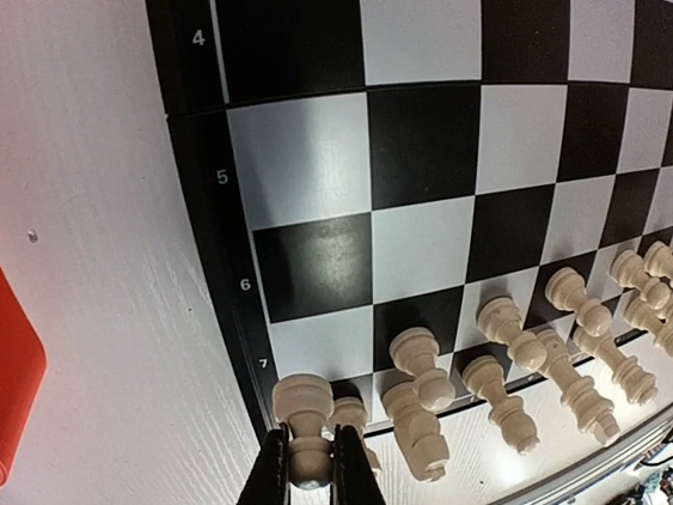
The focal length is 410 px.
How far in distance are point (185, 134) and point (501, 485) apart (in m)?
0.352

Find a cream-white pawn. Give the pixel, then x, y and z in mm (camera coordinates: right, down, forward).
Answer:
[304,412], at (-7, 39, 94)

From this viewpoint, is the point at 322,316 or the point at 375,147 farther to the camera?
the point at 322,316

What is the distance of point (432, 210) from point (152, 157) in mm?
78

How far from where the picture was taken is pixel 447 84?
0.093 m

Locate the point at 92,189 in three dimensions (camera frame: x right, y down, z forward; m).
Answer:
(-0.069, -0.017, 0.100)

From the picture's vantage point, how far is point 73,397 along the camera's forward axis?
13.7cm

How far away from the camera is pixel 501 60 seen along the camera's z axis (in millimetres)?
92

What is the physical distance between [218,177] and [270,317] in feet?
0.149

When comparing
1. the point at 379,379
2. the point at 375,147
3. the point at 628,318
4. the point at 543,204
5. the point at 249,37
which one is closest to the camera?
the point at 249,37

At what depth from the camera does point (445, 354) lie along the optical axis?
145 mm

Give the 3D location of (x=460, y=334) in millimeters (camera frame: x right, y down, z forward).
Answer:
(45, 30, 141)

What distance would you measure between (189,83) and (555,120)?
10.1cm

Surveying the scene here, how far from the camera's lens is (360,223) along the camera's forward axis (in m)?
0.108

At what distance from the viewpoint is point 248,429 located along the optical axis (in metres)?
0.167

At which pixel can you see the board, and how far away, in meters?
[417,137], 0.099 meters

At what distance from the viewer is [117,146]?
3.77 inches

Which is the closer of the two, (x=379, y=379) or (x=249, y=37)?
(x=249, y=37)

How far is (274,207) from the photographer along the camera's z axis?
100 millimetres
